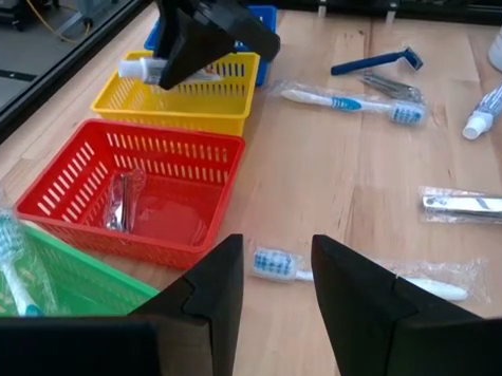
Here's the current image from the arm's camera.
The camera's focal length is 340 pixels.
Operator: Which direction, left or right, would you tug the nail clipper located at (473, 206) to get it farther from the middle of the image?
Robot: right
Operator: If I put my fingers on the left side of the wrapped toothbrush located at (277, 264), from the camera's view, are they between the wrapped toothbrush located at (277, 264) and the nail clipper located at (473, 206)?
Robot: no
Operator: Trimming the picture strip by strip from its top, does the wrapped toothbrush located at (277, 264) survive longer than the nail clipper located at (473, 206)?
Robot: yes
